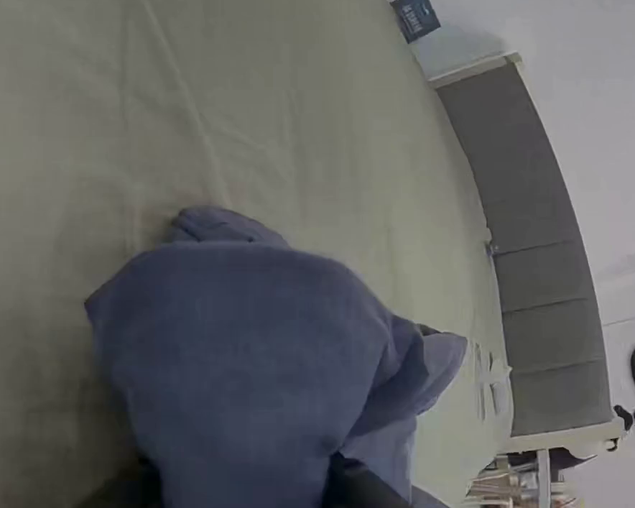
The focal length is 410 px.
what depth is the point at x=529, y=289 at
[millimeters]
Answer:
1051
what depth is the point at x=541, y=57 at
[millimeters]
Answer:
1135
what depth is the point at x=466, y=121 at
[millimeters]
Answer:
1341
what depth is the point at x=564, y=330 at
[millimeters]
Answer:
973
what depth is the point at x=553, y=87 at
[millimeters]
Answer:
1248
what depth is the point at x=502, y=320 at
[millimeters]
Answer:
1049
